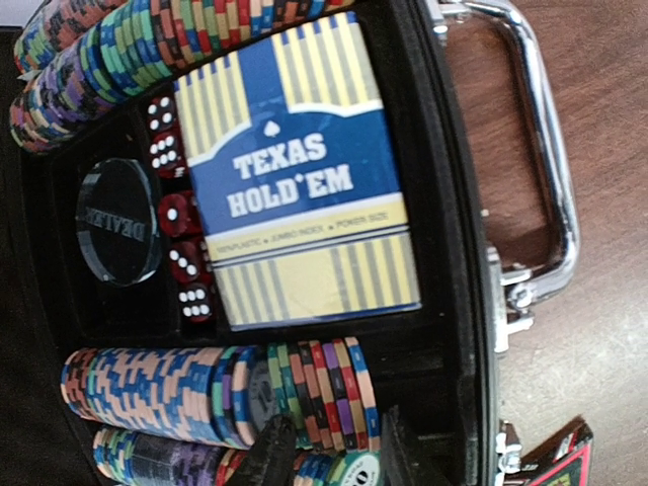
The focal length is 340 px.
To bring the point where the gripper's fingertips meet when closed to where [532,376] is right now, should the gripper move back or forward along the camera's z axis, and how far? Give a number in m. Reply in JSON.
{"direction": "forward", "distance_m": 0.020}

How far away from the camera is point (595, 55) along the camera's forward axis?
88mm

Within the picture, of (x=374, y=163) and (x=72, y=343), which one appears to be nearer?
(x=374, y=163)

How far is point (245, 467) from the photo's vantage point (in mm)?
63

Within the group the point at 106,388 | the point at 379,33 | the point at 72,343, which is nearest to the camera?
the point at 379,33

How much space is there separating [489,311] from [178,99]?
0.116 m

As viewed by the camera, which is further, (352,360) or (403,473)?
(352,360)

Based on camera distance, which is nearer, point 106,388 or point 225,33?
point 225,33

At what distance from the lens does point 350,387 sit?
0.308ft

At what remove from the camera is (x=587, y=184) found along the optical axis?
99 millimetres

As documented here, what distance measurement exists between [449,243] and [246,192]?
0.061m

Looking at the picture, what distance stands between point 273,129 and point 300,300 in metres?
0.052

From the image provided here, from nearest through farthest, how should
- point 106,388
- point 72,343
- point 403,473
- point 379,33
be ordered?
point 403,473 → point 379,33 → point 106,388 → point 72,343

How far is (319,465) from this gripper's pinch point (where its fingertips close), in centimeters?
2.7

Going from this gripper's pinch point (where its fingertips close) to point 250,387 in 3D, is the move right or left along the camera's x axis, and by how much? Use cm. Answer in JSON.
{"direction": "left", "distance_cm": 2.7}

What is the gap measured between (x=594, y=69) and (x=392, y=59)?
3.26 inches

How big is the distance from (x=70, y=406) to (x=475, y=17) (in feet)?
0.822

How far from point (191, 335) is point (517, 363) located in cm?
12.7

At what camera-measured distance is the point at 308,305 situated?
0.104 meters

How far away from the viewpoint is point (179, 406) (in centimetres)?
10.2

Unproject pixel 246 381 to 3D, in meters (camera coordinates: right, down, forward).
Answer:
(-0.028, 0.041, 0.101)

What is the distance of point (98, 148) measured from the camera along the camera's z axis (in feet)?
0.439

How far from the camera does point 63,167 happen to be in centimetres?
13.7

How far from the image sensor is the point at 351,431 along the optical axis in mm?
93

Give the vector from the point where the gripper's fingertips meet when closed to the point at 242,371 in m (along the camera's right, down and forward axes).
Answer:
(-0.030, -0.014, 0.009)

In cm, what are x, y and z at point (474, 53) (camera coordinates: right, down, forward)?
(5.0, -7.2, 10.1)

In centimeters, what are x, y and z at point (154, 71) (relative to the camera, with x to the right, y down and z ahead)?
(-6.5, -6.6, 10.1)
